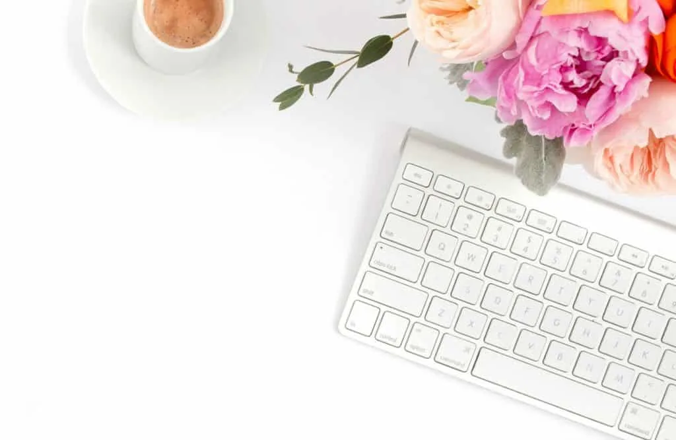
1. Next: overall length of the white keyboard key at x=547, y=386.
0.092 meters, roughly.
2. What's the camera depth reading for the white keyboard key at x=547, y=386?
Estimated at 0.702 meters.
